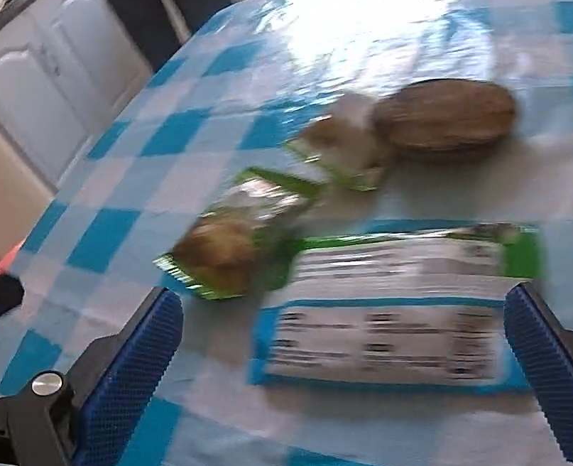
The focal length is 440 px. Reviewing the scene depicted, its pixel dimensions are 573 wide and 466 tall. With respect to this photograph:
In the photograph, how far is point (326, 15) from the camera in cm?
39.6

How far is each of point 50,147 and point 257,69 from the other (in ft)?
4.372

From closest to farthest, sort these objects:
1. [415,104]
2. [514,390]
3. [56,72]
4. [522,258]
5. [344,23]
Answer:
1. [514,390]
2. [522,258]
3. [415,104]
4. [344,23]
5. [56,72]

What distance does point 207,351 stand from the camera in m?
0.204

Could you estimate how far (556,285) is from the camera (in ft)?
0.491

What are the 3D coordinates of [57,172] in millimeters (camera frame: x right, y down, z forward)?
(-846, -189, 1438)

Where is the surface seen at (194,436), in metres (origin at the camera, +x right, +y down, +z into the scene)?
(-0.043, 0.091, 0.177)

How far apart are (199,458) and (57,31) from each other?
166.8 centimetres

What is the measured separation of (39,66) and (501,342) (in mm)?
1647

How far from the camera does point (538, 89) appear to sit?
21.8cm

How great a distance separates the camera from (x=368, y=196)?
22.4cm

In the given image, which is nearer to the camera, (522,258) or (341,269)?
(522,258)

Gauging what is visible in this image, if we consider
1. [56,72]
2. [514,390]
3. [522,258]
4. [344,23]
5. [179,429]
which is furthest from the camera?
[56,72]

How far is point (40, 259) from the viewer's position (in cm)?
32.6

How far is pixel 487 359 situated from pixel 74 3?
1810 mm

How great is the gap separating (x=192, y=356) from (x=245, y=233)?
0.066 m

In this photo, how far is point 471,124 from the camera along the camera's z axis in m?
0.199

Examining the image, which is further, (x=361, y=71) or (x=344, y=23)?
(x=344, y=23)

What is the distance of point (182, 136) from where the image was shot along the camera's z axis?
0.349 meters

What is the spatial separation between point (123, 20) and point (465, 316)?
51.64 inches

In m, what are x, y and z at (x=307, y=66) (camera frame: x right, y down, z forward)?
(0.016, -0.136, 0.341)

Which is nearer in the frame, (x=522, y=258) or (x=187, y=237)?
(x=522, y=258)

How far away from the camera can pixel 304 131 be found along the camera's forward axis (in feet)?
0.798
